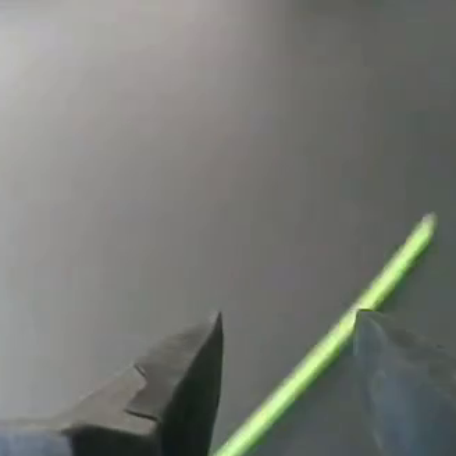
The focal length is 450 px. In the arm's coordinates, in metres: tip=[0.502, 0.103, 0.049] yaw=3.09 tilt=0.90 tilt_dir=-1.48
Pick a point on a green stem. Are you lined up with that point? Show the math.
Green stem: pixel (327, 355)
Spot straight below the gripper: (312, 390)
Offset right in the image ≈ 0.006 m
Offset up in the image ≈ 0.011 m
Image right, in the arm's axes = (cos(yaw), sin(yaw)) = (cos(3.09), sin(3.09)) = (-0.999, 0.052)
Image up, in the arm's axes = (-sin(yaw), cos(yaw)) = (-0.052, -0.999)
Move = offset right × image right + offset up × image up = 0.006 × (-0.999, 0.052) + 0.011 × (-0.052, -0.999) = (-0.007, -0.011) m
New position = tip + move = (0.502, 0.103) + (-0.007, -0.011) = (0.495, 0.092) m
Distance to move = √((-0.007)² + (-0.011)²) = 0.013 m
Lined up (within 0.02 m)? 0.013 < 0.02, so yes
